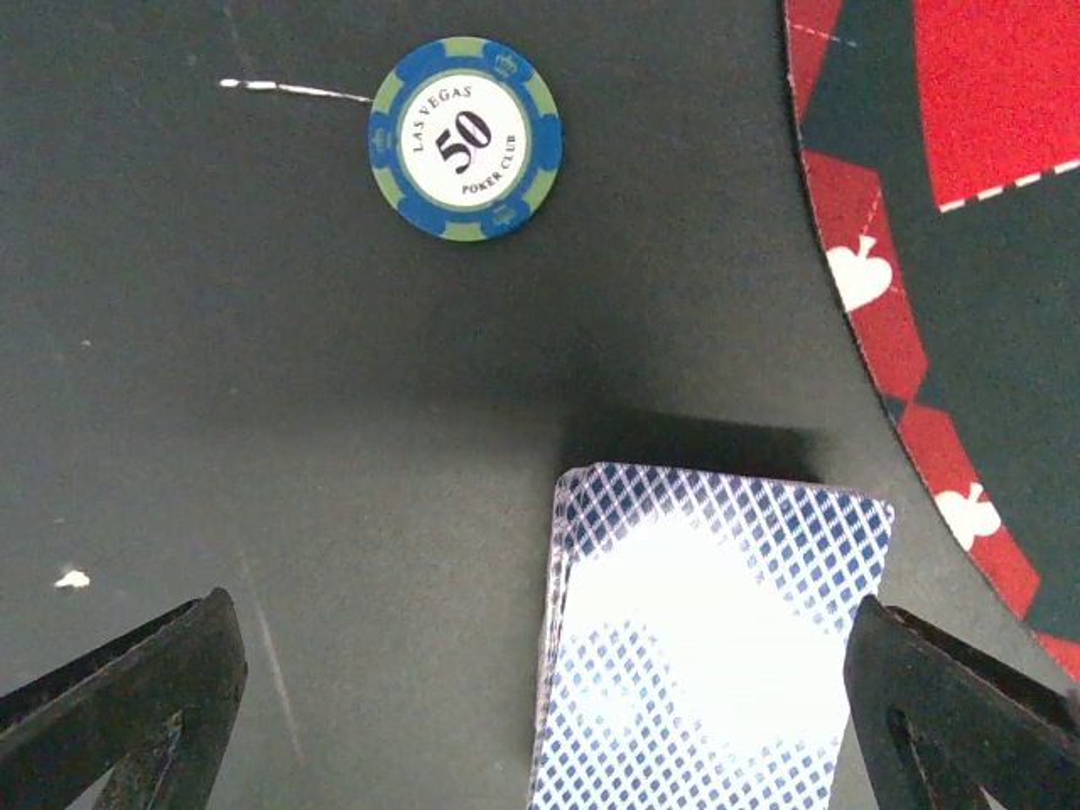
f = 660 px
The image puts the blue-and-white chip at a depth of 13.4 cm.
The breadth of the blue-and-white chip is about 4.0 cm.
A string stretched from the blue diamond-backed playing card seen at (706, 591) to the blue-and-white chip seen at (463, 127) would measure 10.5 cm.
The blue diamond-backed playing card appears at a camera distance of 13.0 cm.
